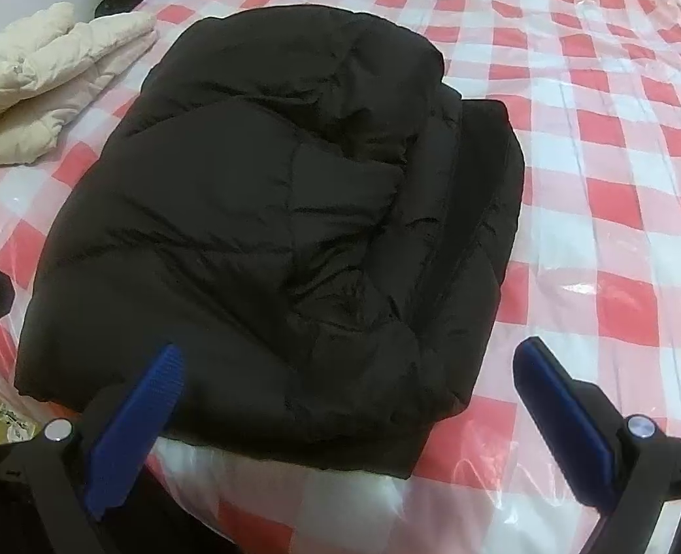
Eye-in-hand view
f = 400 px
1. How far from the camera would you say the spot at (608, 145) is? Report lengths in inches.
~11.9 in
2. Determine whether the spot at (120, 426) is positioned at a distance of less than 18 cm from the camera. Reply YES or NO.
YES
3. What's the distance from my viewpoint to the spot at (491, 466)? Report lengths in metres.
~0.189 m
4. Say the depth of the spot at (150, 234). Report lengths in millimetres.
~157 mm
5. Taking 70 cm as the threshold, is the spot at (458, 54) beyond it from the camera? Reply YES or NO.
NO
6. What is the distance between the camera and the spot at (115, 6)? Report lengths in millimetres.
~547 mm
